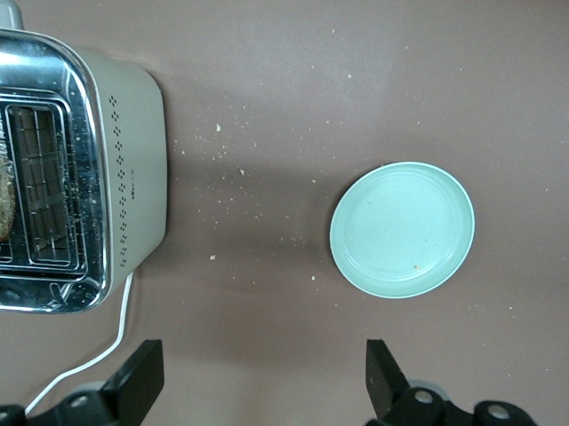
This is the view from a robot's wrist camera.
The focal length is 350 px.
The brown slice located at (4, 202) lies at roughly 12 in from the camera.
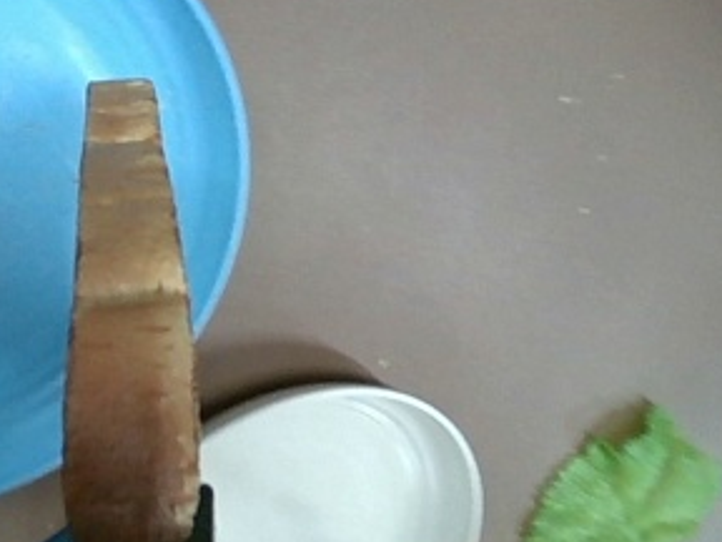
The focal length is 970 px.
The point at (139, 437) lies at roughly 5 in from the camera.
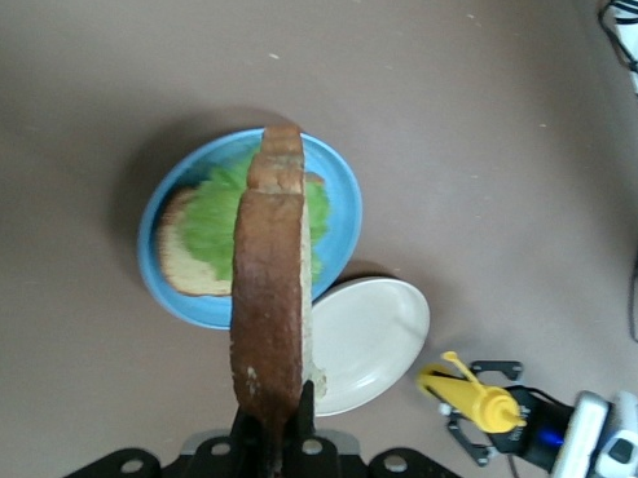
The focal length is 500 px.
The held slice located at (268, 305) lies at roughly 5 in from the camera.
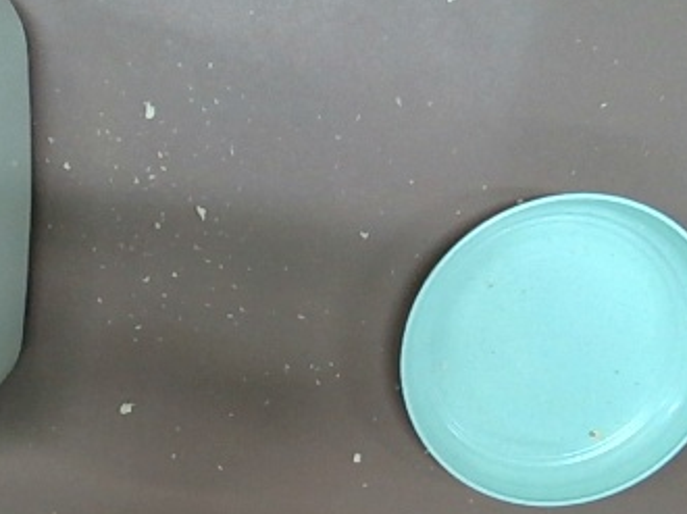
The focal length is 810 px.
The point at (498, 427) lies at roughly 21 in from the camera.
